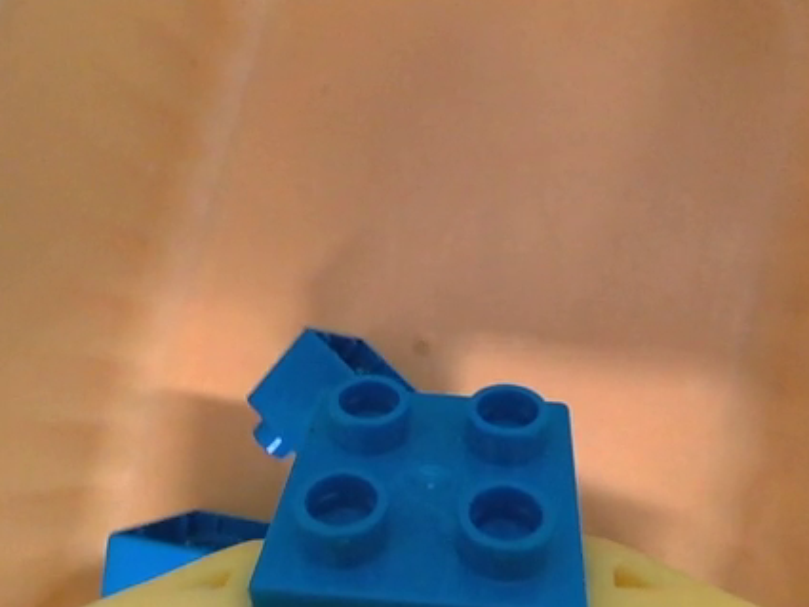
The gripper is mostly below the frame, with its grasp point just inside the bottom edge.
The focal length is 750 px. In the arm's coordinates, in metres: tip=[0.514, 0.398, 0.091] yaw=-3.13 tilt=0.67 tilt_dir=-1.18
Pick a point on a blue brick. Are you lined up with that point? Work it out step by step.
Blue brick: pixel (417, 585)
Going straight down, the gripper lands at: (420, 585)
Gap right in the image ≈ 0.007 m
Gap up in the image ≈ 0.006 m
Image right, in the arm's axes = (cos(yaw), sin(yaw)) = (cos(-3.13), sin(-3.13)) = (-1.000, -0.012)
Image up, in the arm's axes = (-sin(yaw), cos(yaw)) = (0.012, -1.000)
Move = gap right · image right + gap up · image up = 0.007 · (-1.000, -0.012) + 0.006 · (0.012, -1.000) = (-0.007, -0.006) m
New position = tip + move = (0.514, 0.398) + (-0.007, -0.006) = (0.507, 0.392) m
Length of the move = √((-0.007)² + (-0.006)²) = 0.009 m
Lined up (within 0.02 m)? 0.009 < 0.02, so yes
